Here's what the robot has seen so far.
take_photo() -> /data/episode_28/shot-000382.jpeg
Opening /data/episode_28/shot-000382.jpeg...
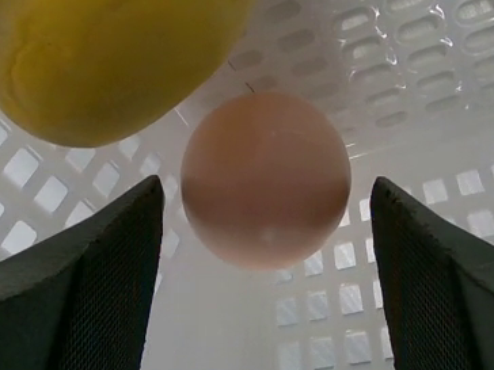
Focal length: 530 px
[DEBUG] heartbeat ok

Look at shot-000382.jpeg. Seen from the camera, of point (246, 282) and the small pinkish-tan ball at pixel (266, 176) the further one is point (246, 282).
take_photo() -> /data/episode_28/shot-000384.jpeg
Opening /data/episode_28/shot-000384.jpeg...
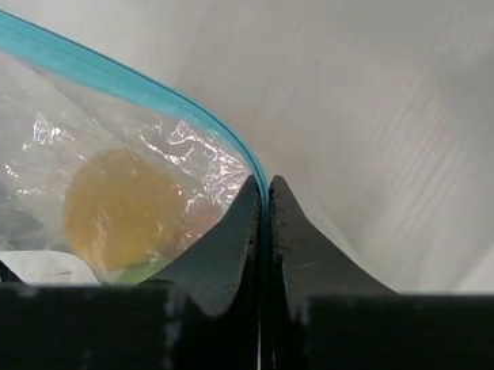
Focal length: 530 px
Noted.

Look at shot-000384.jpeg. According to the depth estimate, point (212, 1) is 30 cm from the camera.
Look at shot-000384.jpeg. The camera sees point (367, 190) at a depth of 29 cm.
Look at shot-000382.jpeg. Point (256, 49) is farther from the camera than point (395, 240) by 3 cm.
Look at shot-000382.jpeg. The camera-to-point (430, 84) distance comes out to 15 cm.
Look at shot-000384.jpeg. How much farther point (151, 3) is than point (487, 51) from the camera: 9 cm.
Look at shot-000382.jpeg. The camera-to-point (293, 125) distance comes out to 13 cm.
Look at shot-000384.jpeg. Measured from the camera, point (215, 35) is 31 cm away.
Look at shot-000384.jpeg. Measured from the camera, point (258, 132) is 31 cm away.
